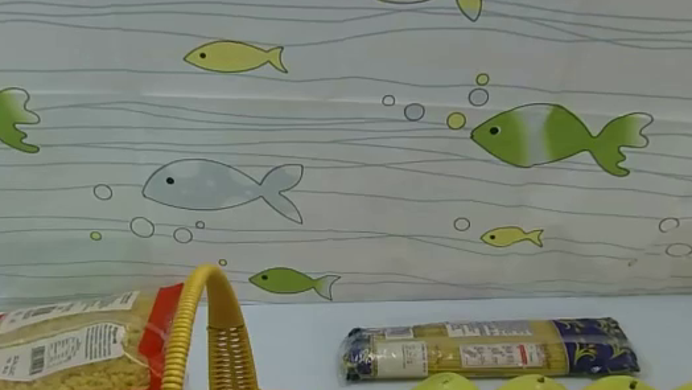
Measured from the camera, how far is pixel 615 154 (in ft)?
2.09

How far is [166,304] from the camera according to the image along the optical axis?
2.121 ft

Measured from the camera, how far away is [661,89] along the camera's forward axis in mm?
606

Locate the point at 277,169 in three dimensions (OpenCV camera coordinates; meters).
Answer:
(-0.070, -0.028, 0.647)

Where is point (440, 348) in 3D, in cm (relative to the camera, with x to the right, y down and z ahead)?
(9.5, 17.1, 60.6)

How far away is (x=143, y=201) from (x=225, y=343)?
0.843ft

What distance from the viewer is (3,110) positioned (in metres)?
0.60

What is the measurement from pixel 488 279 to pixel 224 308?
14.37 inches

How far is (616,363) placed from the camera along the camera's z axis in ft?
1.97

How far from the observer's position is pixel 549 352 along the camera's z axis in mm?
602

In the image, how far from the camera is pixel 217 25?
0.58 m

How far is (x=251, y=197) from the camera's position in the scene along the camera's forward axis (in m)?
0.65

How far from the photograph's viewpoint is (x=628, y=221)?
66.3 cm

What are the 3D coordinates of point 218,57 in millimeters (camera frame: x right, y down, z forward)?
(-117, -138, 588)

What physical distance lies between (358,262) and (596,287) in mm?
280
